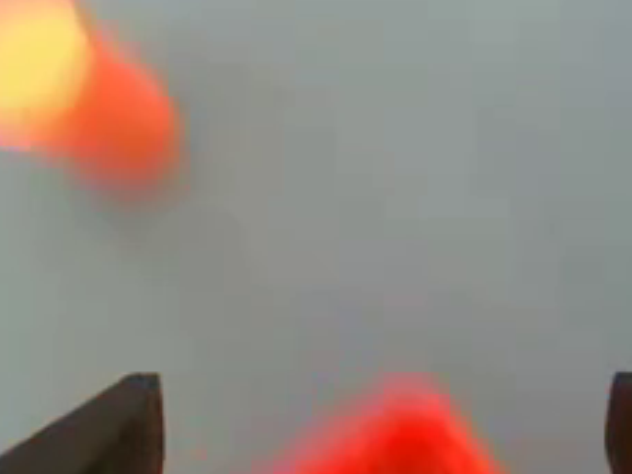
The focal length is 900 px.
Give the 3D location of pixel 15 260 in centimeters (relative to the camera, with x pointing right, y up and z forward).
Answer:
(-9.1, -0.7, 26.6)

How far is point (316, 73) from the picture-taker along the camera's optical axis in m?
0.262

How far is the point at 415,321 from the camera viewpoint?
0.247m

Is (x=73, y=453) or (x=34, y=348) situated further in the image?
(x=34, y=348)

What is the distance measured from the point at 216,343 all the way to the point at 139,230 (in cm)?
4.1

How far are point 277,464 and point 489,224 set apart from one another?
89 mm

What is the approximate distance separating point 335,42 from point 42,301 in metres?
0.116

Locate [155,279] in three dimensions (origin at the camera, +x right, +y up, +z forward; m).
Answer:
(-0.047, -0.013, 0.259)

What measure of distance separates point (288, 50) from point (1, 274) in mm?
109

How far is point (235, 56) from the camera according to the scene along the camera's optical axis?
10.48 inches

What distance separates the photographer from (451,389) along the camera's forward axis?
243 millimetres

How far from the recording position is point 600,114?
0.249 metres

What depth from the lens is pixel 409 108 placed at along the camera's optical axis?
0.257m

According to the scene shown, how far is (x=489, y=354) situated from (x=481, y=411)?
1.6 centimetres

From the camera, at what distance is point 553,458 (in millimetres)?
237

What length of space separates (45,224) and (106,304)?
0.031 metres

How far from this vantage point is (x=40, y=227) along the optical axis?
26.6cm

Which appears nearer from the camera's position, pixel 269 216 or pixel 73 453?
pixel 73 453

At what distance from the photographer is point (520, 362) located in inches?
9.52

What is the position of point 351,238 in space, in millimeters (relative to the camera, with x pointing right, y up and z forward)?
(10, 0, 253)
